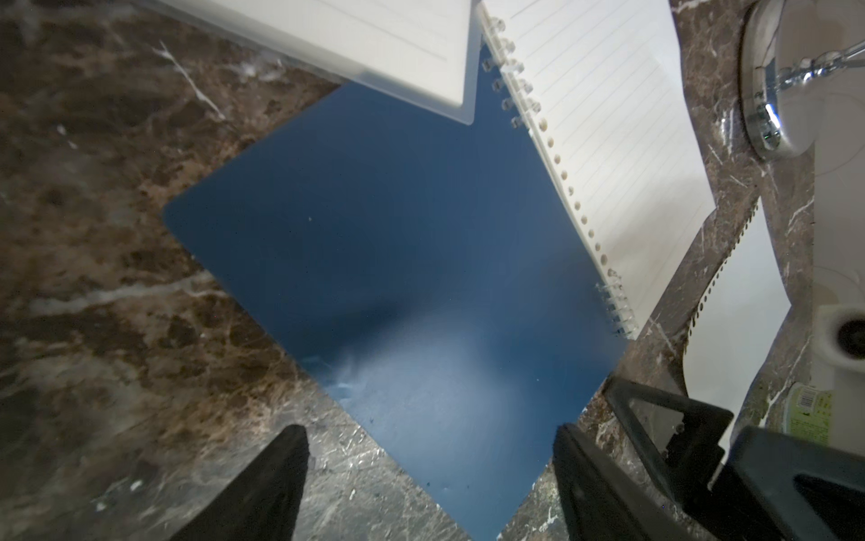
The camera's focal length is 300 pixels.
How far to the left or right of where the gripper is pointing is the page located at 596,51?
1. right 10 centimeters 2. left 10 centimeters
1
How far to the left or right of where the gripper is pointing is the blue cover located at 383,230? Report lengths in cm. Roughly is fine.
left 2 centimeters
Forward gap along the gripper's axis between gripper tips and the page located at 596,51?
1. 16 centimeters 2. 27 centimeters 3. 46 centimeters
1
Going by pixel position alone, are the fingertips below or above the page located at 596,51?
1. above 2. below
2
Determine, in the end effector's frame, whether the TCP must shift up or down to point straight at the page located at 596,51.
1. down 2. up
2
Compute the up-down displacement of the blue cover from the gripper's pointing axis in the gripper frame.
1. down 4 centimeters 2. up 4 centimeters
2
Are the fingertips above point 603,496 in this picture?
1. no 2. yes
2
